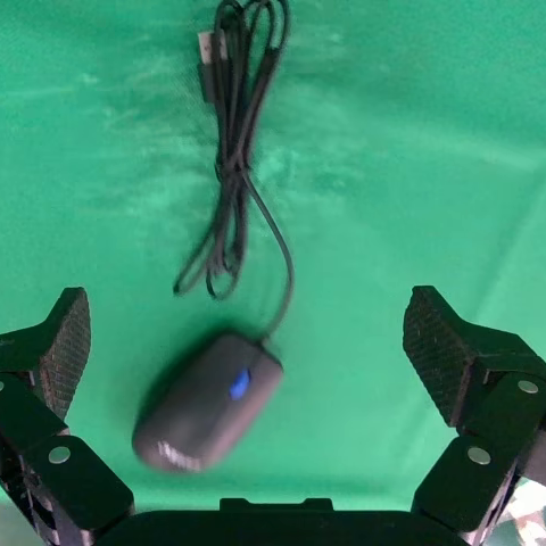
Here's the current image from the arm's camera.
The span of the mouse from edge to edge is 5.1 cm.
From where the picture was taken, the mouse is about 26.8 cm away.
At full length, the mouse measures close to 9.3 cm.
